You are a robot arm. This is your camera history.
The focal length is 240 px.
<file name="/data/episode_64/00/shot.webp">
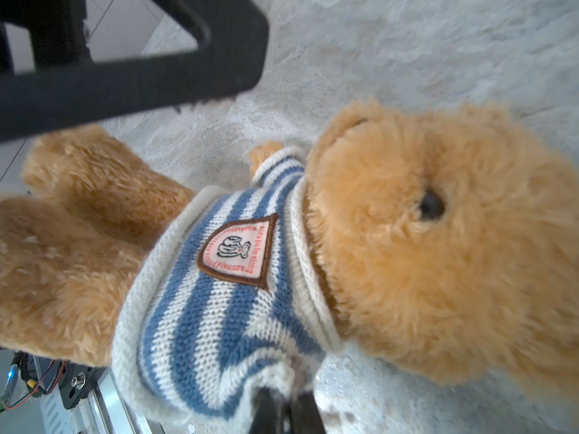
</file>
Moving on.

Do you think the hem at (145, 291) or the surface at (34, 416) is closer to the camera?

the hem at (145, 291)

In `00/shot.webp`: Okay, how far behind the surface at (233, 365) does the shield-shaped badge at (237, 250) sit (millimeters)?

26 millimeters

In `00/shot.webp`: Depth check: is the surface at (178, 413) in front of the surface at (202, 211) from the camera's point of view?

yes

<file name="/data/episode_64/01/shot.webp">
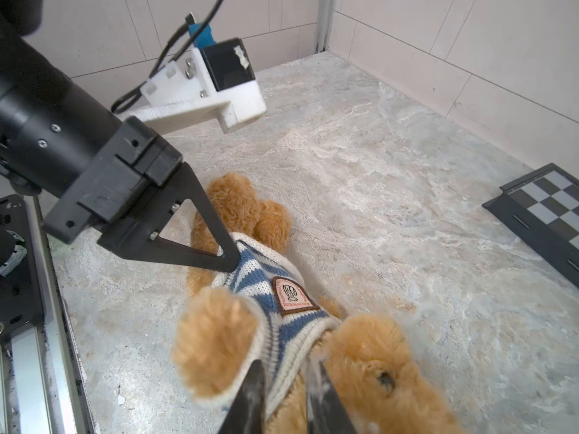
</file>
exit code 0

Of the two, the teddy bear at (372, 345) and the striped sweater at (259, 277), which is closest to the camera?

the teddy bear

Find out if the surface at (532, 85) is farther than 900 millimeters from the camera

no

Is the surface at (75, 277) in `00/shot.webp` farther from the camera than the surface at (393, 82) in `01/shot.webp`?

no

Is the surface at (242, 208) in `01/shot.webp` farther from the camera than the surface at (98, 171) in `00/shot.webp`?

yes

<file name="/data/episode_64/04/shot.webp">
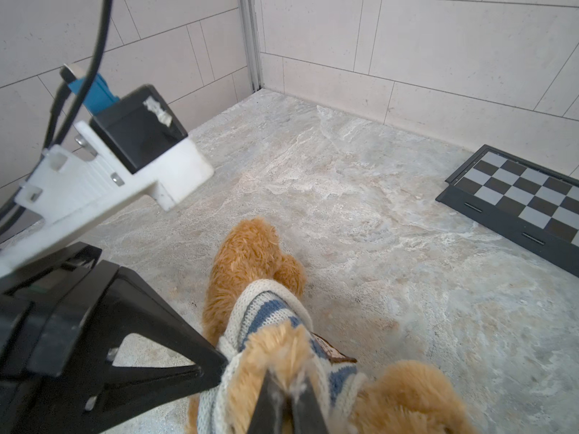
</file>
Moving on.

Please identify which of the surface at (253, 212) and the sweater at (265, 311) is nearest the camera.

the sweater at (265, 311)

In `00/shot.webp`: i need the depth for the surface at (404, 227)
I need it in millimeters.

85 millimeters

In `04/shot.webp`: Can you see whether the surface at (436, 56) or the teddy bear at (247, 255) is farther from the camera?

the surface at (436, 56)

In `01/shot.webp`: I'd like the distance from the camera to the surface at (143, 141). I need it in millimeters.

118 millimeters

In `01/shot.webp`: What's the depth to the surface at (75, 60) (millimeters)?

454 millimeters

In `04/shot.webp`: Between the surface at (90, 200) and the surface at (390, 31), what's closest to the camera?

the surface at (90, 200)

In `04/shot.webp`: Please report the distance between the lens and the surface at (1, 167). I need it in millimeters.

419 millimeters

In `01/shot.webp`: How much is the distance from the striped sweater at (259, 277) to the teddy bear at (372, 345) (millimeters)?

81 millimeters

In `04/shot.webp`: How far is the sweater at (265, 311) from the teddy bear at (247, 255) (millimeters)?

69 millimeters

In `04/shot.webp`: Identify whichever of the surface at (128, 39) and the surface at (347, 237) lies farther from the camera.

the surface at (128, 39)

